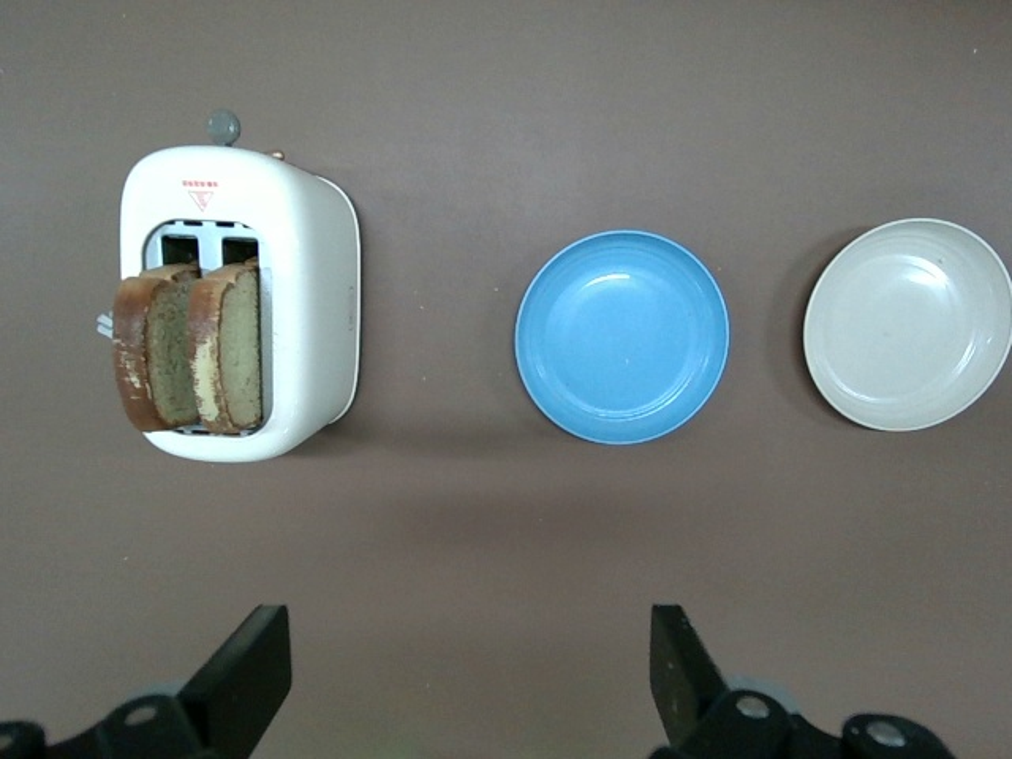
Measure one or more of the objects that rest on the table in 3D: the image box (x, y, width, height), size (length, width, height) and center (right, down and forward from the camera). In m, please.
- blue plate: [515, 231, 214, 213]; [0.195, 0.193, 0.019]; [0.108, -0.038, 0.580] m

